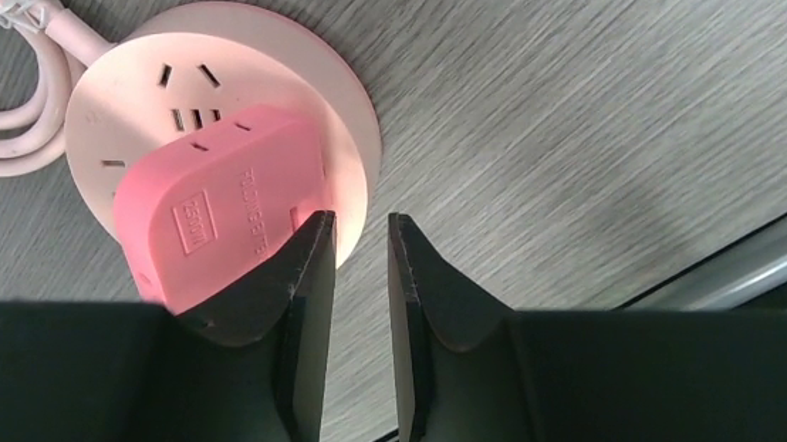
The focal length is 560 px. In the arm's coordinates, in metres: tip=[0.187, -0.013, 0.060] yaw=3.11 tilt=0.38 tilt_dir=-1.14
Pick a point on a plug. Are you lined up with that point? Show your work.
Plug: at (213, 201)
Spot straight below the gripper: (372, 181)
Error right in the picture ≈ -0.031 m
Error up in the picture ≈ 0.016 m, ignoring height (the point only appears below the landing spot because of the viewpoint)
Picture right, in the arm's axes = (cos(yaw), sin(yaw)) = (cos(3.11), sin(3.11)) = (-1.000, 0.032)
Picture up, in the arm's axes = (-sin(yaw), cos(yaw)) = (-0.032, -1.000)
Move = error right · picture right + error up · picture up = -0.031 · (-1.000, 0.032) + 0.016 · (-0.032, -1.000) = (0.030, -0.017) m
Target = tip + move = (0.187, -0.013) + (0.030, -0.017) = (0.217, -0.030) m
Distance to move = √(0.030² + (-0.017)²) = 0.034 m
Lined up (within 0.02 m)? 0.034 ≥ 0.02, so no
